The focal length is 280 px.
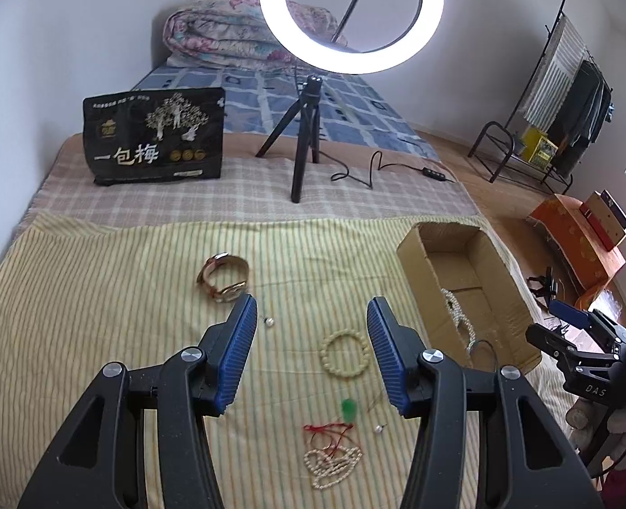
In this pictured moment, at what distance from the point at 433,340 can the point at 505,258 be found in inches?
12.70

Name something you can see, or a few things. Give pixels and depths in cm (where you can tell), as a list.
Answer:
- cream bead bracelet (345,355)
- cardboard box (421,258): 35.1 cm
- tan strap (224,279): 32.2 cm
- small pearl strand (334,465)
- black snack bag (155,135): 34.2 cm
- yellow striped cloth (108,308): 24.6 cm

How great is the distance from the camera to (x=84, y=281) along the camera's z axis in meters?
0.25

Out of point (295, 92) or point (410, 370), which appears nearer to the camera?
point (410, 370)

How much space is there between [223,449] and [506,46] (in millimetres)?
2489

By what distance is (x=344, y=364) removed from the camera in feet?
0.96

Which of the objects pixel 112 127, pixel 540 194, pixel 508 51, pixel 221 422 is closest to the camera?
pixel 221 422

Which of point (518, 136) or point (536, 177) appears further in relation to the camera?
point (536, 177)

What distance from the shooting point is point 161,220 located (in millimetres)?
345

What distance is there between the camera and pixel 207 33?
2.381ft

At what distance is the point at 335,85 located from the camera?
1.02m

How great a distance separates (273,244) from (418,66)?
5.717ft

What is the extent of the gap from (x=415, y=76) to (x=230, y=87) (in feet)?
4.43

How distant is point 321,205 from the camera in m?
0.45

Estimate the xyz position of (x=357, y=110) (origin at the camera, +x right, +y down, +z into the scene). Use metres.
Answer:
(0.159, -0.500, 0.862)

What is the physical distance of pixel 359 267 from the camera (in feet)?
1.27

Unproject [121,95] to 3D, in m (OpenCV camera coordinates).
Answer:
(-0.282, -0.226, 0.280)

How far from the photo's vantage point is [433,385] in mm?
69
